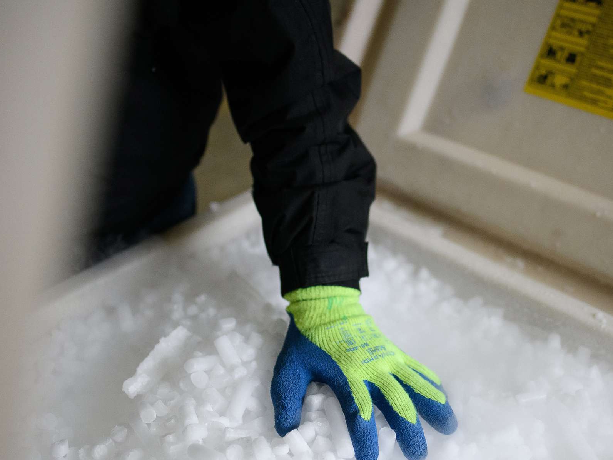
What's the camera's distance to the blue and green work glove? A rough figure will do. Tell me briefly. Approximately 0.64 meters.
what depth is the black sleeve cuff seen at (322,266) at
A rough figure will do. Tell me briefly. The depth is 0.69 meters.
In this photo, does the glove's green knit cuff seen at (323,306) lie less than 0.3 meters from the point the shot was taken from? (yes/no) no
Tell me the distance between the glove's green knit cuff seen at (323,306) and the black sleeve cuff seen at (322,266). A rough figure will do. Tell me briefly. Just about 0.04 meters.
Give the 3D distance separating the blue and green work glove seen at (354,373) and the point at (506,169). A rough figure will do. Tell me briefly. Roughly 0.33 meters in a straight line.
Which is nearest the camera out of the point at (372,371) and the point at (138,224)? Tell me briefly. That's the point at (372,371).
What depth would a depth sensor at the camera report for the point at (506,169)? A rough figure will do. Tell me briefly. Close to 0.82 meters.
